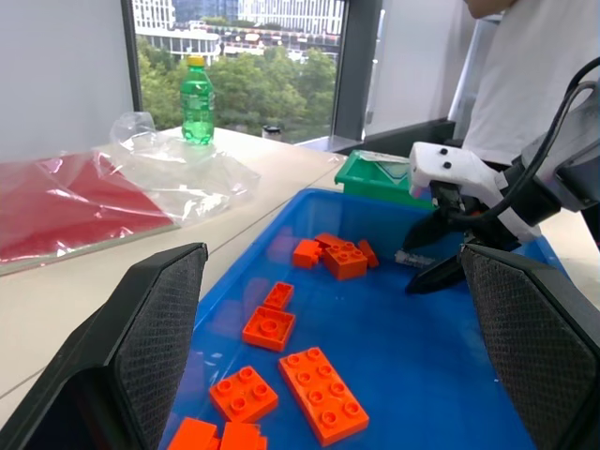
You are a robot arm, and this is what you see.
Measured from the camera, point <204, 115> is 669 mm away.
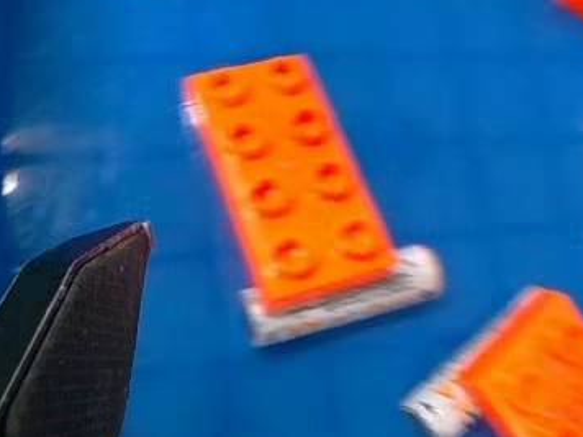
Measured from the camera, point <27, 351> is 63 mm away.
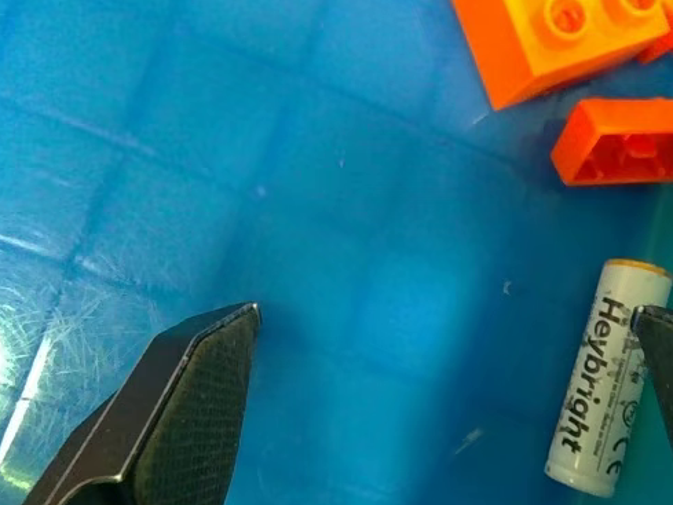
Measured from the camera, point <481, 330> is 116 mm away.
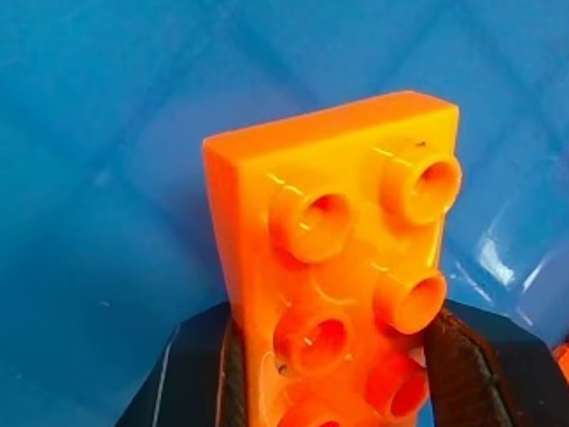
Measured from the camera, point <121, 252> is 95 mm away.
